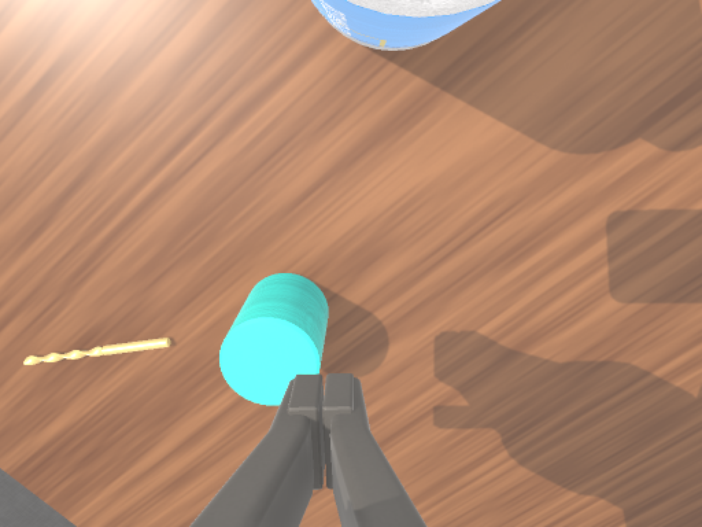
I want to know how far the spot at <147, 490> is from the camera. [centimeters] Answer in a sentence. The spot at <147, 490> sits 22.8 cm from the camera.
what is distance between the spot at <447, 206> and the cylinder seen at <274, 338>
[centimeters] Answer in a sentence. As the crow flies, the spot at <447, 206> to the cylinder seen at <274, 338> is 7.7 cm.
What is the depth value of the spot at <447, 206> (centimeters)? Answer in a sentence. The spot at <447, 206> appears at a camera distance of 18.0 cm.
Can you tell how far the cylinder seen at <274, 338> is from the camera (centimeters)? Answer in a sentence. Seen from the camera, the cylinder seen at <274, 338> lies at a depth of 15.4 cm.
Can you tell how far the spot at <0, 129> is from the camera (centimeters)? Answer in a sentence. The spot at <0, 129> lies at roughly 17.5 cm from the camera.
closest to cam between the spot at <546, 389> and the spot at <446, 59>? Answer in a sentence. Weighing the spot at <546, 389> against the spot at <446, 59> for camera distance, the nearer is the spot at <446, 59>.
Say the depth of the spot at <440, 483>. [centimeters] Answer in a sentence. The z-distance from the camera to the spot at <440, 483> is 22.2 cm.
